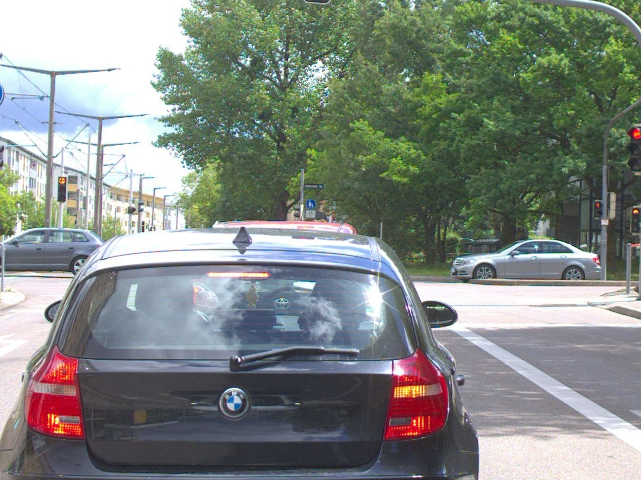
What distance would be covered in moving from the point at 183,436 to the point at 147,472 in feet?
0.63

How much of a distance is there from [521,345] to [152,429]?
14.7 metres

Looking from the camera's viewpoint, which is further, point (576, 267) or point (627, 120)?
point (627, 120)

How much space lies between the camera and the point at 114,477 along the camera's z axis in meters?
5.47

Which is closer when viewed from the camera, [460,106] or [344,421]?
[344,421]

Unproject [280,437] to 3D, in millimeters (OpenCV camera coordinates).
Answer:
(-129, 631, 5290)

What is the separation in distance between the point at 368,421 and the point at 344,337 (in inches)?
25.3

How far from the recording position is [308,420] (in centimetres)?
538

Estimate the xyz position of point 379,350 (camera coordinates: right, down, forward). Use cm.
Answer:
(21, 39, 580)

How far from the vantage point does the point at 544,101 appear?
60.1m

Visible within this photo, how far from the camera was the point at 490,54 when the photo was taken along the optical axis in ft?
196

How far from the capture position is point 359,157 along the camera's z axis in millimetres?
68442

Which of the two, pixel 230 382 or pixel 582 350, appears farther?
pixel 582 350

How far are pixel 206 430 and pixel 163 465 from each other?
0.18 meters

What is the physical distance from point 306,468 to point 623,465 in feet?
16.9

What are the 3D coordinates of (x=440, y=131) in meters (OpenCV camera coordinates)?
(4.85, -4.33, 66.26)

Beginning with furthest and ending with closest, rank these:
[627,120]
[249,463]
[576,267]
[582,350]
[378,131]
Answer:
[378,131]
[627,120]
[576,267]
[582,350]
[249,463]

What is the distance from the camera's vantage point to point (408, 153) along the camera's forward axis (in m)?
64.7

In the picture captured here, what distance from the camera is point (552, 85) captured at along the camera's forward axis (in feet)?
184

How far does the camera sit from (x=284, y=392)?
5.31 meters

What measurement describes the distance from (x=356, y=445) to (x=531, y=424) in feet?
22.8

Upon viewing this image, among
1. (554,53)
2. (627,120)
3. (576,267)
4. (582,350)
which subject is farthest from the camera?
(554,53)

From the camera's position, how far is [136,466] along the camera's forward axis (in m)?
5.30
